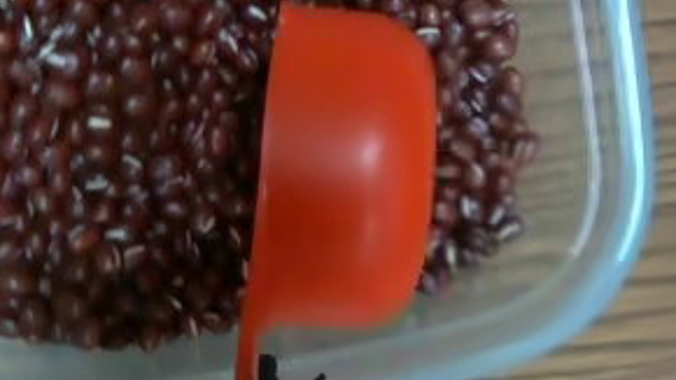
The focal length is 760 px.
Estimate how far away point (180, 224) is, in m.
0.17
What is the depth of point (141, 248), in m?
0.17
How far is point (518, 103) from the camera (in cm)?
17.9
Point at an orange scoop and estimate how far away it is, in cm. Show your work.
Position in the image: (350, 99)
Edges: (256, 204), (428, 223)
Size in pixels = sqrt((428 - 256)^2 + (223 - 204)^2) = 173 px
True size: about 2.9 cm
Distance = focal length * true size / size in pixels = 760 * 2.9 / 173 = 12.7 cm
